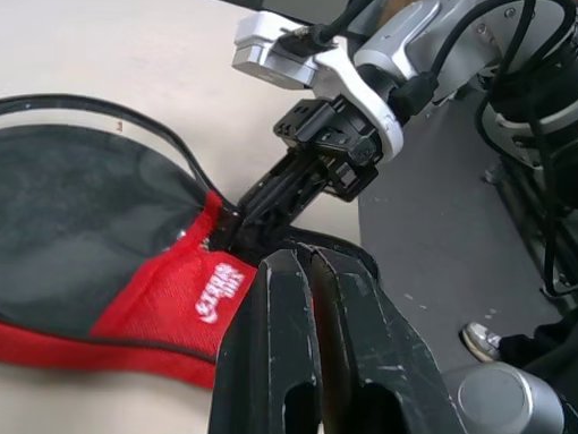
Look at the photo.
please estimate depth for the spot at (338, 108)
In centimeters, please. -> It's 24.7 centimeters away.
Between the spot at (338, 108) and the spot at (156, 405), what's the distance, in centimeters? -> They're about 17.6 centimeters apart.
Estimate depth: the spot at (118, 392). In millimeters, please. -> Looks like 195 millimeters.
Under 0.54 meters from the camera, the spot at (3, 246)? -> Yes.
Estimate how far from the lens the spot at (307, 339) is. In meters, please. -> Looks like 0.065 meters.
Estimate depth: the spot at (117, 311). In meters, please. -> Around 0.213 meters.
